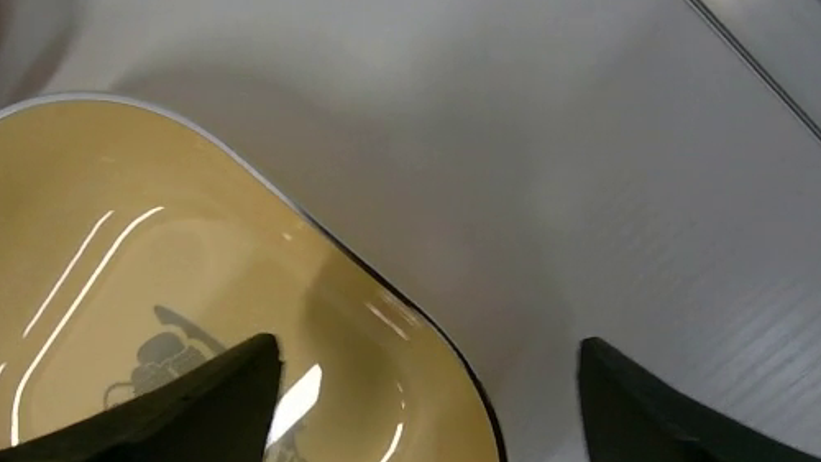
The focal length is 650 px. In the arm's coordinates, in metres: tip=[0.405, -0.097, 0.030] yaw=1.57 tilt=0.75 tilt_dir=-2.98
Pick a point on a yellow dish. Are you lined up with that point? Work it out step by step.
Yellow dish: pixel (99, 249)
Spot straight below the gripper: (433, 343)
Offset right in the image ≈ -0.089 m
Offset up in the image ≈ 0.022 m
Image right, in the arm's axes = (cos(yaw), sin(yaw)) = (cos(1.57), sin(1.57)) = (0.001, 1.000)
Image up, in the arm's axes = (-sin(yaw), cos(yaw)) = (-1.000, 0.001)
Move = offset right × image right + offset up × image up = -0.089 × (0.001, 1.000) + 0.022 × (-1.000, 0.001) = (-0.022, -0.089) m
Target = tip + move = (0.405, -0.097) + (-0.022, -0.089) = (0.383, -0.186) m
Length of the move = √((-0.022)² + (-0.089)²) = 0.092 m
Lined up (within 0.02 m)? 0.092 ≥ 0.02, so no
